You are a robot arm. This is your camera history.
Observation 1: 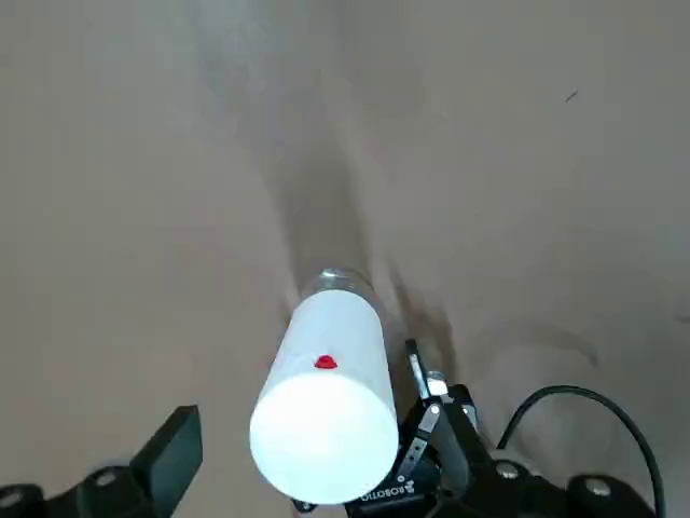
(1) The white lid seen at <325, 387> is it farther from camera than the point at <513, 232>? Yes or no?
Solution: No
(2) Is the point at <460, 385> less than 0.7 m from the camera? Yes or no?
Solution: Yes
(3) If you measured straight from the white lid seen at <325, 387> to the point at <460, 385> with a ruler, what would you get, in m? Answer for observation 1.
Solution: 0.200
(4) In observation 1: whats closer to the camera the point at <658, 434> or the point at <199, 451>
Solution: point at <199, 451>
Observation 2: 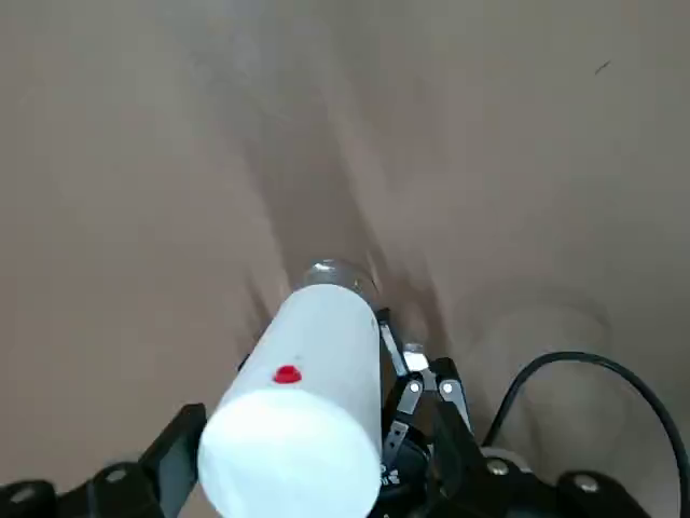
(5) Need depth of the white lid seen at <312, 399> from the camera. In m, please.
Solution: 0.121
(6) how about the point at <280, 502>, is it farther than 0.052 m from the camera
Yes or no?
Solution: Yes
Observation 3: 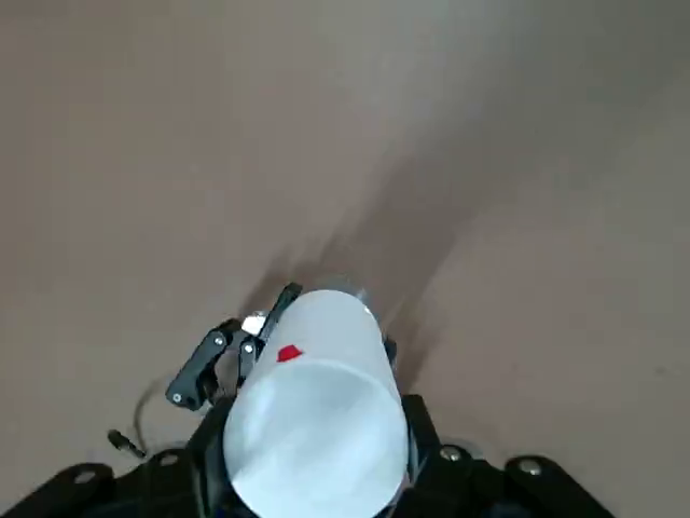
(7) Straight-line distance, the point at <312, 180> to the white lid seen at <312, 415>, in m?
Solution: 0.199
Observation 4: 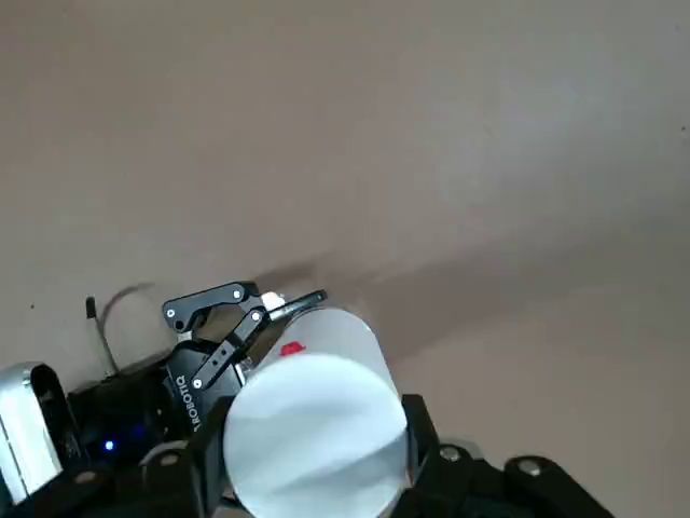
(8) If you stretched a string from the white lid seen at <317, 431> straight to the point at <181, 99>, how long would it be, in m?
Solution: 0.315
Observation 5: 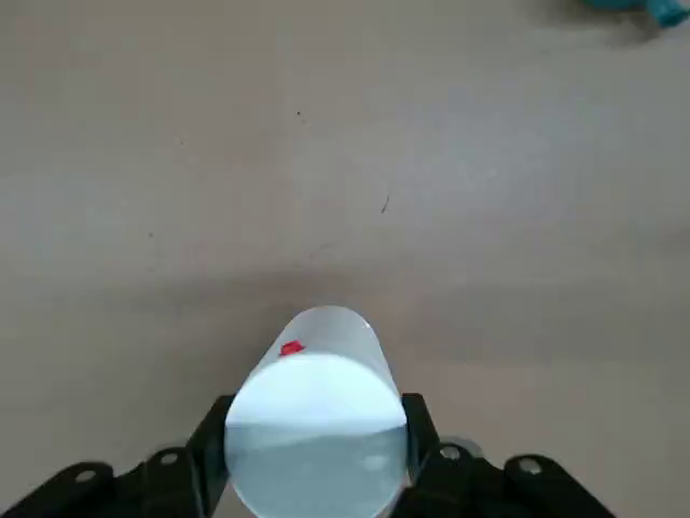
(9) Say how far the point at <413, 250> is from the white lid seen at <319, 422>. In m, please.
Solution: 0.214
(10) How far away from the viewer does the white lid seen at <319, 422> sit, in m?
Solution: 0.122
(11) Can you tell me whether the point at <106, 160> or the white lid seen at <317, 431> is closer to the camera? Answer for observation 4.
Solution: white lid seen at <317, 431>
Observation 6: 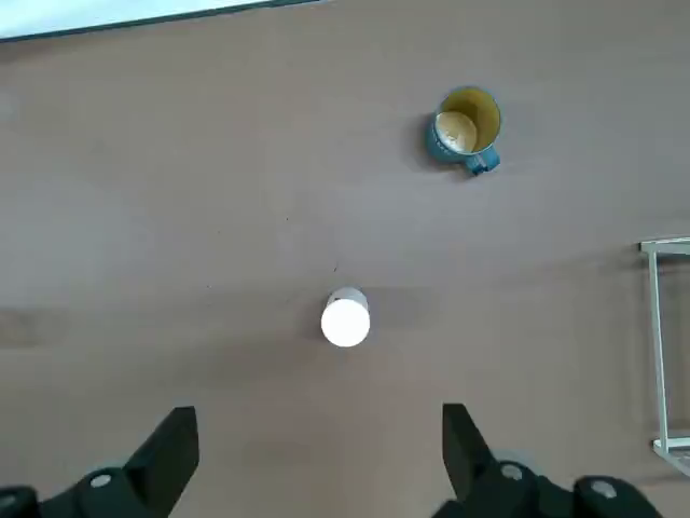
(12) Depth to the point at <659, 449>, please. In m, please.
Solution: 0.600
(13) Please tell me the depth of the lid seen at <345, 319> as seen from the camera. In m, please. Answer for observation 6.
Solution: 0.493
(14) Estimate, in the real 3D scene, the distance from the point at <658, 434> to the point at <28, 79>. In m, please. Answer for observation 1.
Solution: 0.573
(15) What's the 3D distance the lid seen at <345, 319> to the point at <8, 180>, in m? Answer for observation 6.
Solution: 0.542
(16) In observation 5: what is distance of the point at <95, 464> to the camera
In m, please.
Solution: 0.101
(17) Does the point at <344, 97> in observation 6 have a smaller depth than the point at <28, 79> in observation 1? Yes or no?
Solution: No
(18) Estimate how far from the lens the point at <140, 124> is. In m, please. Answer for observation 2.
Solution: 0.275
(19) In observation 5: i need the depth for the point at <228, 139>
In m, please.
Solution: 0.318
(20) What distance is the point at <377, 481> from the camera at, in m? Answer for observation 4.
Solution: 0.125
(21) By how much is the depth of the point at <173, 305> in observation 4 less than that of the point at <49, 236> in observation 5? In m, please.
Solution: 0.053
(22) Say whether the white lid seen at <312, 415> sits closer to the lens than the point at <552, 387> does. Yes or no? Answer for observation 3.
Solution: Yes
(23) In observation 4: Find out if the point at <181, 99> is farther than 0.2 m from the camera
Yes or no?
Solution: Yes
